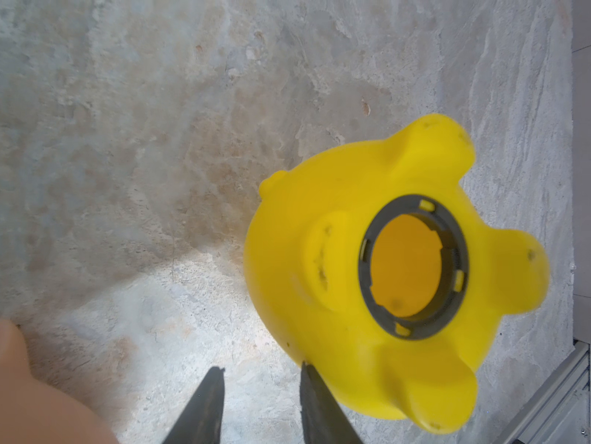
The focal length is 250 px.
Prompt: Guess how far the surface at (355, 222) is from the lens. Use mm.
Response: That's 93 mm.

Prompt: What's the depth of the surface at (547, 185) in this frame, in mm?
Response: Around 349 mm.

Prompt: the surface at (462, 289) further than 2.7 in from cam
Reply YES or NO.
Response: YES.

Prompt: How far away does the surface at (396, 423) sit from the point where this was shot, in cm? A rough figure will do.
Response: Roughly 24 cm from the viewpoint.

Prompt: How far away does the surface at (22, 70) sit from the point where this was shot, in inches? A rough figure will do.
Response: About 4 in.

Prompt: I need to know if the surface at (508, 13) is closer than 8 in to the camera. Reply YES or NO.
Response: NO.

